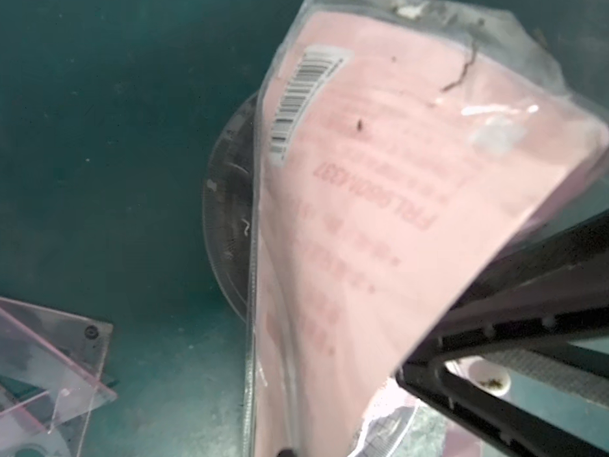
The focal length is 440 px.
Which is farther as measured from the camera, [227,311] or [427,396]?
[227,311]

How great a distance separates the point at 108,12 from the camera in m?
0.141

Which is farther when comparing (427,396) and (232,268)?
(232,268)

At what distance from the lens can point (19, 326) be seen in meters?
0.139

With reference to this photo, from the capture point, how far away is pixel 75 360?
142 mm

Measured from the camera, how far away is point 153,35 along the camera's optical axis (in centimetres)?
14.3

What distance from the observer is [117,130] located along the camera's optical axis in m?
0.142

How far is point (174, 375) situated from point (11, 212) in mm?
71

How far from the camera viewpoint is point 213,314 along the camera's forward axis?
0.485 ft

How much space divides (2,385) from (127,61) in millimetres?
105

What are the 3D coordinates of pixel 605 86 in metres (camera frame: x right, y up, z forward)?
(0.115, 0.051, 0.166)

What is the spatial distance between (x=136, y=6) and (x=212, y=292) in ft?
0.297

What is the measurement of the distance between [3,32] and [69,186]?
48 mm

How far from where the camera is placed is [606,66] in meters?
0.166

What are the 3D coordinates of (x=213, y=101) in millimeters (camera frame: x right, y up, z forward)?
(-30, 39, 146)

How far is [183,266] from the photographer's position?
5.75 inches

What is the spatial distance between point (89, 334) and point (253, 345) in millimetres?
54

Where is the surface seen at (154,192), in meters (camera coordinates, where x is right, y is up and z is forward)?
(-0.049, 0.011, 0.144)

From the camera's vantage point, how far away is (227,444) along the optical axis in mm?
150
